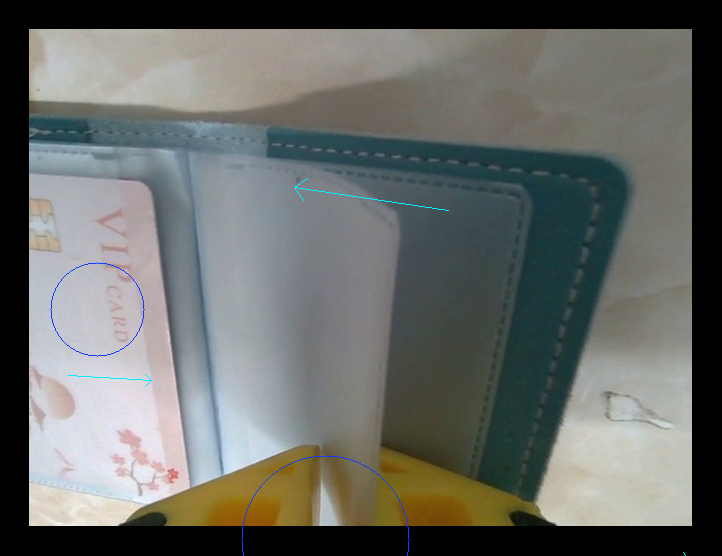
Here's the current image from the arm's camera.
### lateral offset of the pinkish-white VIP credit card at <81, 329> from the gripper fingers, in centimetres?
6 centimetres left

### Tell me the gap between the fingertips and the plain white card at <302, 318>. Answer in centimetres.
Approx. 3 centimetres

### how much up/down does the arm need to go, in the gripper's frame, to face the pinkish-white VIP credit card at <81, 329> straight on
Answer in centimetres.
2 centimetres up

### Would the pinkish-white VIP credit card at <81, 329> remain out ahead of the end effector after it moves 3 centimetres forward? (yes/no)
No

